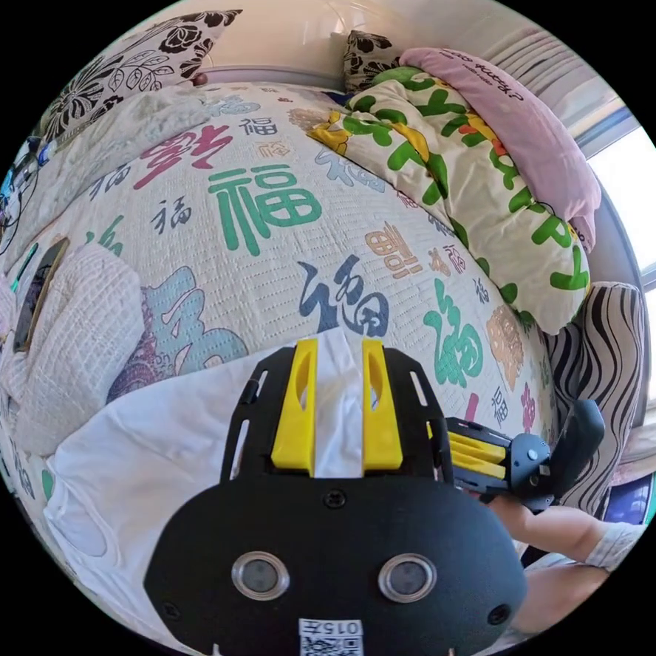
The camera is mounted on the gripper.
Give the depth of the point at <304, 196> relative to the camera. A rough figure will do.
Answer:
26cm
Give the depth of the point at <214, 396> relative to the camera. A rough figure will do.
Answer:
16cm
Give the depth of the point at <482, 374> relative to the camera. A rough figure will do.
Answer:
28cm
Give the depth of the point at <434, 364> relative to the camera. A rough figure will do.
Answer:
25cm
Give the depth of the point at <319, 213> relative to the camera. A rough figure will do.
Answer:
26cm
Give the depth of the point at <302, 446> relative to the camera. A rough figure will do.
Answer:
6cm
